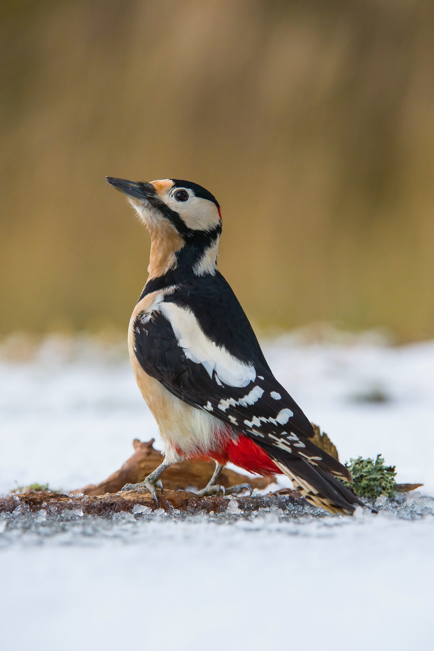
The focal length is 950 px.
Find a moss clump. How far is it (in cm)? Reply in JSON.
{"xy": [371, 478], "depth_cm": 58.1}
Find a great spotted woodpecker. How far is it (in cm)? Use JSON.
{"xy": [213, 356], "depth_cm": 54.4}
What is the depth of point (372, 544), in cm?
48.9
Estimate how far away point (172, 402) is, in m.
0.559
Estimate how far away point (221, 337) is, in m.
0.558
